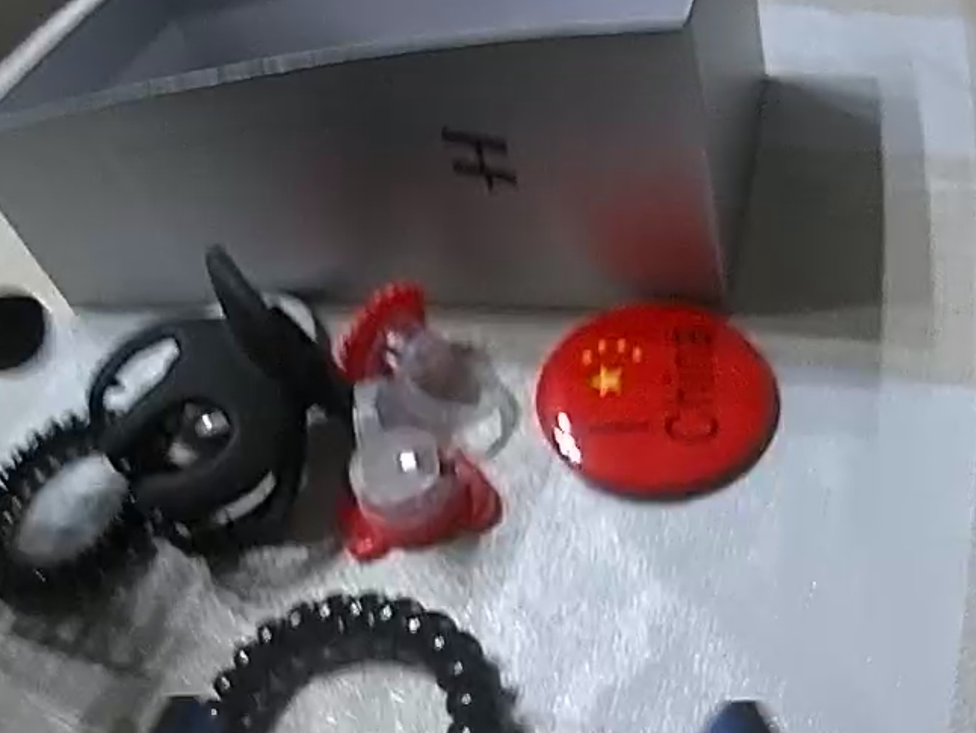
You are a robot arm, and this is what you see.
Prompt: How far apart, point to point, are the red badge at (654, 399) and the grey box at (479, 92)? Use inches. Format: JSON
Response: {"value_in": 2.4}

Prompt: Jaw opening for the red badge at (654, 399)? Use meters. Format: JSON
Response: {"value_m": 0.043}

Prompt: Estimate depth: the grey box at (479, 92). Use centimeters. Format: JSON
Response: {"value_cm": 15.1}

